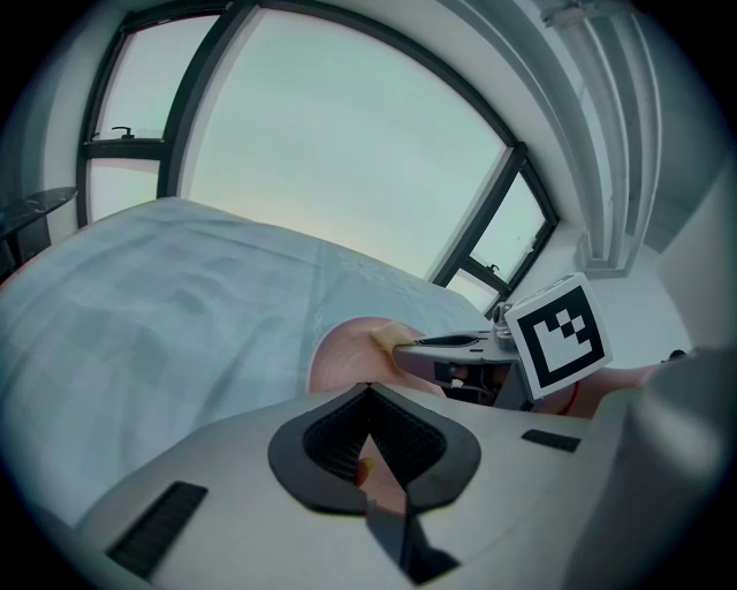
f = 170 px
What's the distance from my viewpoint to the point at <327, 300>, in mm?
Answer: ~308 mm
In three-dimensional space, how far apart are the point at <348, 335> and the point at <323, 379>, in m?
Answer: ~0.074 m
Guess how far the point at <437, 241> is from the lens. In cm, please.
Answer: ~100.6 cm
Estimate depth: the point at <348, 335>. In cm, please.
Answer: ~23.1 cm
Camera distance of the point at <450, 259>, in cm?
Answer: ~102.6 cm
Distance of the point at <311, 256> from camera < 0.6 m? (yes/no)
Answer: yes
